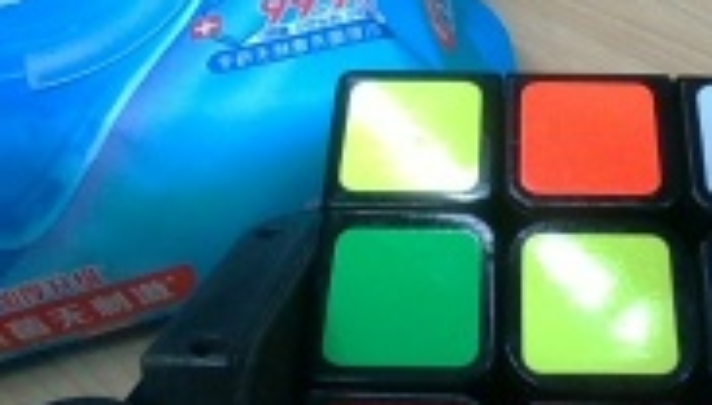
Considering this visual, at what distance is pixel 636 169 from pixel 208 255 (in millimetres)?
132

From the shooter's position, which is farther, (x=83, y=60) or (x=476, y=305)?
(x=83, y=60)

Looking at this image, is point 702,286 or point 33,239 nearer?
point 702,286

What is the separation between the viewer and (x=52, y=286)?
0.648ft

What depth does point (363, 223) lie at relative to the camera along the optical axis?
8.0cm

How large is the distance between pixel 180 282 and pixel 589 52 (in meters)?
0.14

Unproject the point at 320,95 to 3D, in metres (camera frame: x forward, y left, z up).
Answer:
(0.178, 0.006, 0.022)

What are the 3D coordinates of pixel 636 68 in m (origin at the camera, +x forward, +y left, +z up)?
(0.244, -0.084, 0.040)

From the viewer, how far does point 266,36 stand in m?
0.19

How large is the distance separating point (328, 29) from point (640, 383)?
0.13m

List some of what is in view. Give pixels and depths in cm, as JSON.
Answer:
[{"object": "scrambled colour cube", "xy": [597, 332], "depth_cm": 7.0}]

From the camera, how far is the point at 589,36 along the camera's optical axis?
0.841 ft

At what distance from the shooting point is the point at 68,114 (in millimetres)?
188

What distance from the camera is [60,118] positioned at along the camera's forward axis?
18.9cm

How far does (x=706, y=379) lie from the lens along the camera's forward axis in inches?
2.63

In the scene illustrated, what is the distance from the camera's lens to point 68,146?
0.19m

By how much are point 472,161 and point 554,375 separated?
0.076 feet

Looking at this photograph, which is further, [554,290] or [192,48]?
[192,48]
